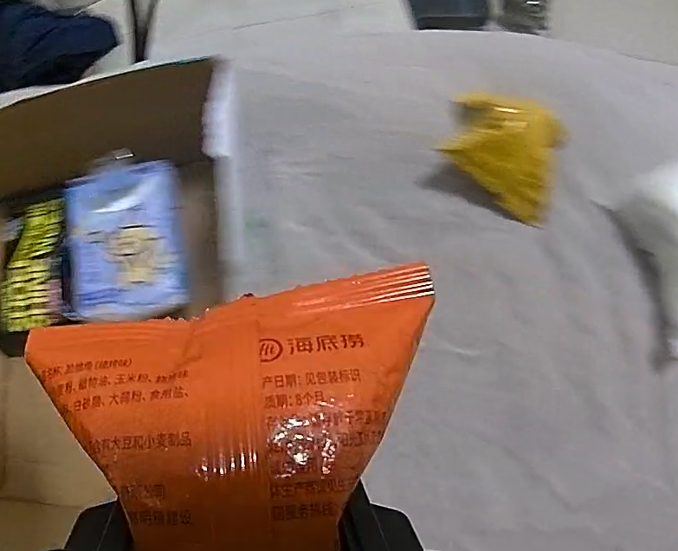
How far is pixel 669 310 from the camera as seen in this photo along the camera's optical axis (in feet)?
1.000

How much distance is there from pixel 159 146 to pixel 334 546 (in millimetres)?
294

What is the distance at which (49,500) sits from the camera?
297 mm

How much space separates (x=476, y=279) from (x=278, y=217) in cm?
13.0

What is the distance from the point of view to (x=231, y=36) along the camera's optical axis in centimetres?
74.8

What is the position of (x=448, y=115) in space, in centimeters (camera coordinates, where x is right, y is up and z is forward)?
(7.6, 10.8, 34.4)

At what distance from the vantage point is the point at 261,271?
12.92 inches

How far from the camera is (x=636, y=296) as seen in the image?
31.0cm

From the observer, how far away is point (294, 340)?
0.092m

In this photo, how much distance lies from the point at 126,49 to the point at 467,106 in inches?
25.46

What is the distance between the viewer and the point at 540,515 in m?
0.279

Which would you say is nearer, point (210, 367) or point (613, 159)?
point (210, 367)

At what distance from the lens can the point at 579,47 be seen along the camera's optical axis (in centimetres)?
36.2

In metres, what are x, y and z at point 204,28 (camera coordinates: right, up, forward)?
(-0.195, 0.395, 0.757)

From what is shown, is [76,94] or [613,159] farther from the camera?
[613,159]

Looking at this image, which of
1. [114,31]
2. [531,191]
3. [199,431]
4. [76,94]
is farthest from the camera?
[114,31]

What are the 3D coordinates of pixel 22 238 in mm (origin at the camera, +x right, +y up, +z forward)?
(-230, 32, 340)

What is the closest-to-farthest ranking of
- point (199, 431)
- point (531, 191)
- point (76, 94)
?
point (199, 431)
point (76, 94)
point (531, 191)

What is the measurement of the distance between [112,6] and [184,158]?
671mm

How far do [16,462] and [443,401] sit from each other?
11.46 inches

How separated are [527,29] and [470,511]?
124.2 cm

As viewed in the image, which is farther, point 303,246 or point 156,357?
point 303,246

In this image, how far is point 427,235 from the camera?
1.079 feet
